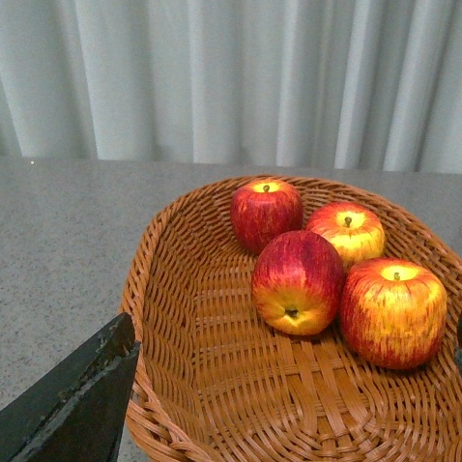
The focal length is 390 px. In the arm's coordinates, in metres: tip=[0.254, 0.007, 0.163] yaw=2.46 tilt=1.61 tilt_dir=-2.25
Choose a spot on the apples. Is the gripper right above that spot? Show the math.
Apples: pixel (298, 281)
Going straight down, the gripper lands: below the picture
Error right in the picture ≈ 0.024 m
Error up in the picture ≈ 0.134 m
Picture right, in the arm's axes = (cos(yaw), sin(yaw)) = (cos(2.46), sin(2.46)) = (-0.777, 0.630)
Picture up, in the arm's axes = (-sin(yaw), cos(yaw)) = (-0.630, -0.777)
Move = error right * picture right + error up * picture up = 0.024 * (-0.777, 0.630) + 0.134 * (-0.630, -0.777) = (-0.103, -0.089) m
Goal = tip + move = (0.254, 0.007) + (-0.103, -0.089) = (0.151, -0.082) m
Distance to move = sqrt((-0.103)^2 + (-0.089)^2) = 0.136 m
Lined up (within 0.02 m)? 0.136 >= 0.02, so no
